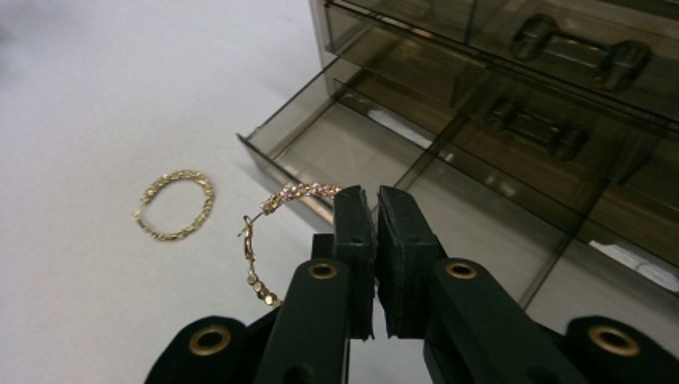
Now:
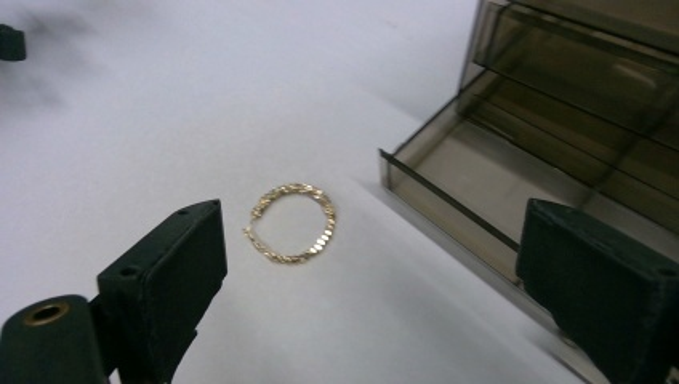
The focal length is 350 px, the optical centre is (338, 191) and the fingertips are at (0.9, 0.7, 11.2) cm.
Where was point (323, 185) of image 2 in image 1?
[207, 170]
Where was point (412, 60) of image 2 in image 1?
[302, 49]
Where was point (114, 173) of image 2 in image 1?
[23, 173]
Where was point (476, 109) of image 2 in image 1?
[345, 91]
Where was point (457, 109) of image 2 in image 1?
[329, 93]
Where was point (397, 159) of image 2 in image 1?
[251, 143]
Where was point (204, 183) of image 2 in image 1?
[103, 176]
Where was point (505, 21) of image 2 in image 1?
[338, 16]
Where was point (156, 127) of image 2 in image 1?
[65, 127]
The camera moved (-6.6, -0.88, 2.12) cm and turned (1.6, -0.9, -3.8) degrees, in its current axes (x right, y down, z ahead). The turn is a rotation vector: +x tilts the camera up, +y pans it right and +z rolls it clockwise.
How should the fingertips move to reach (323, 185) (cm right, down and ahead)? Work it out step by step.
Match in image 1: (207, 170)
Lens distortion: small
With the camera's turn undone = (207, 170) rotated by (-1.6, 0.9, 3.8) degrees = (215, 171)
Shift in x = 215 - 323 = -108 px
Pixels from centre = 215 - 338 = -123 px
Depth = (focal length * move right - pixels from centre * move ahead) / shift = (350 * (-6.6) - (-123) * 2.12) / (-108) = (-2310 - (-260.76)) / (-108) = -2049.24 / (-108) = 19.0 cm
Right of the camera = (x - centre x) * depth / focal length = (323 - 338) * 19.0 / 350 = -0.8 cm
Down from the camera = (y - centre y) * depth / focal length = (185 - 191) * 19.0 / 350 = -0.3 cm
From the fingertips = (right, down, depth) - fingertips = (-0.8, -0.3, 19.0) - (0.9, 0.7, 11.2) = (-1.7, -1.0, 7.8) cm
Between the fingers? no
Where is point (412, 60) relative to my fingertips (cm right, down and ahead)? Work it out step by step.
Match in image 1: (302, 49)
Lens distortion: small
With the camera's turn undone = (302, 49) rotated by (-1.6, 0.9, 3.8) degrees = (317, 59)
Shift in x = 317 - 412 = -95 px
Pixels from centre = 317 - 338 = -21 px
Depth = (focal length * move right - pixels from centre * move ahead) / shift = (350 * (-6.6) - (-21) * 2.12) / (-95) = (-2310 - (-44.52)) / (-95) = -2265.48 / (-95) = 23.8 cm
Right of the camera: about 5.1 cm
Down from the camera: about -9.1 cm
From the fingertips = (right, down, depth) - fingertips = (5.1, -9.1, 23.8) - (0.9, 0.7, 11.2) = (4.2, -9.8, 12.6) cm
Between the fingers? no
